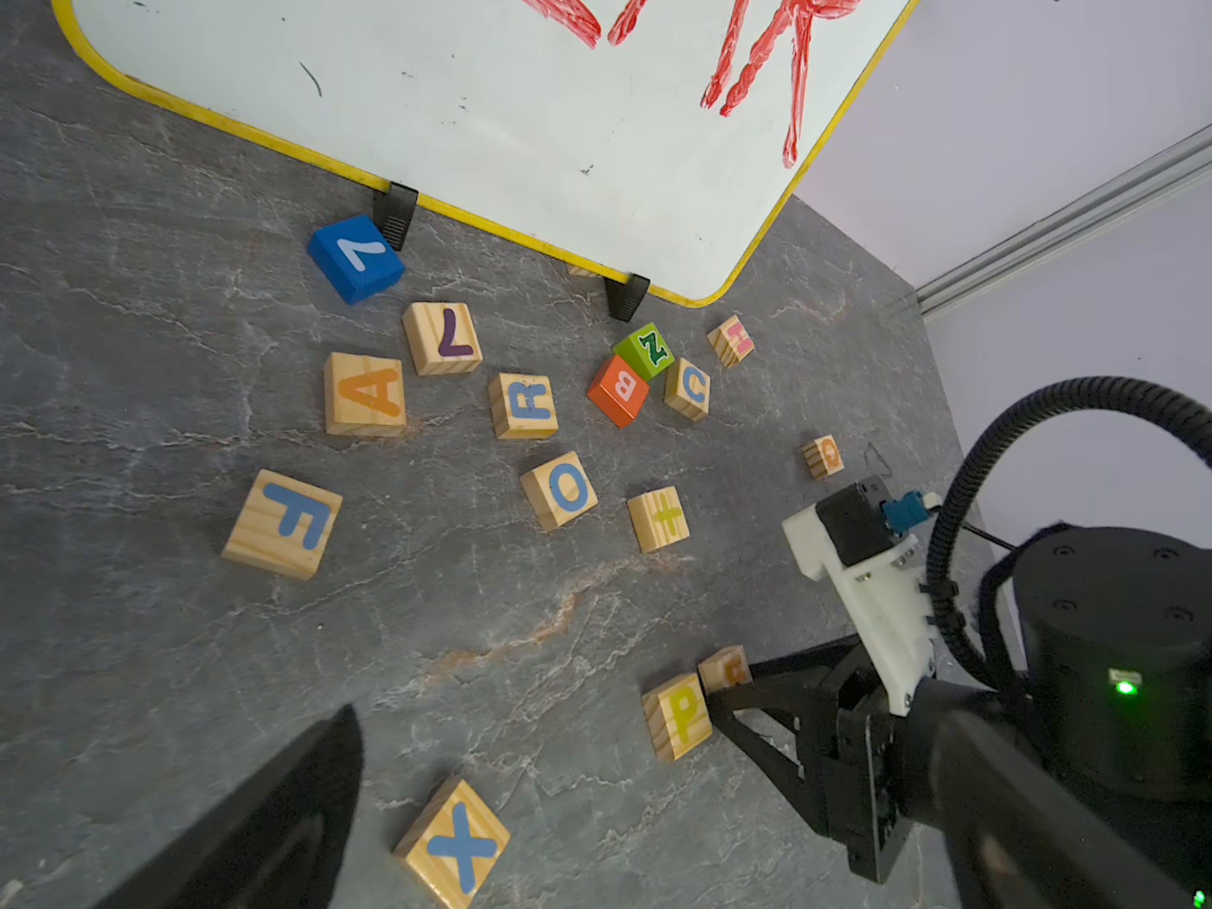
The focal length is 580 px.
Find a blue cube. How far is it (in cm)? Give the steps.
Pixel: (360, 265)
Opposite edges: (328, 277), (383, 237)
Span in pixels = sqrt((383 - 328)^2 + (277 - 237)^2) = 68 px
True span: about 3.1 cm
Distance from the camera = focal length * true span / span in pixels = 580 * 3.1 / 68 = 26.4 cm
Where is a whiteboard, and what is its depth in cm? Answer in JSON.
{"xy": [383, 41], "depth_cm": 25.3}
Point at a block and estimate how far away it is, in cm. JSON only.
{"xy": [285, 525], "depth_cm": 21.7}
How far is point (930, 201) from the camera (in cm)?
71.9
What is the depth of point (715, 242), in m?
0.393
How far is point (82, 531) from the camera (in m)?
0.192
